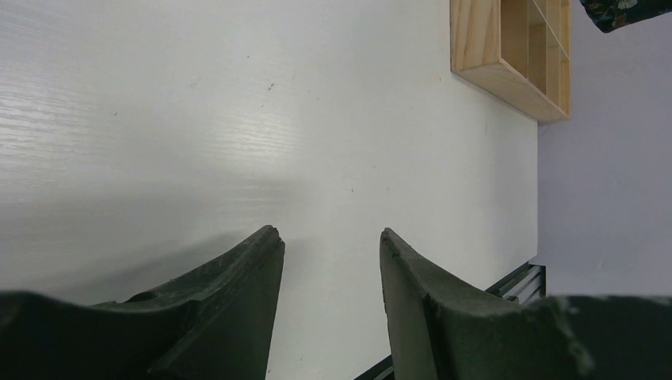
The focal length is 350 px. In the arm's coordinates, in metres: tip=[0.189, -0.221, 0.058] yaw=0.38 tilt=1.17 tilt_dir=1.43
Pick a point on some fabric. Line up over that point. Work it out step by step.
Fabric: at (626, 16)
Where the gripper would land: (259, 227)
Offset right in the image ~ 0.298 m
Offset up in the image ~ 0.189 m
Image right, in the arm's axes = (cos(yaw), sin(yaw)) = (cos(0.38), sin(0.38)) = (0.929, 0.371)
Image up, in the arm's axes = (-sin(yaw), cos(yaw)) = (-0.371, 0.929)
Move = offset right * image right + offset up * image up = 0.298 * (0.929, 0.371) + 0.189 * (-0.371, 0.929) = (0.207, 0.286) m
Target = tip + move = (0.189, -0.221) + (0.207, 0.286) = (0.396, 0.065) m
Length of the move = sqrt(0.207**2 + 0.286**2) = 0.353 m
Lined up to begin with (within 0.02 m)? 0.353 >= 0.02, so no
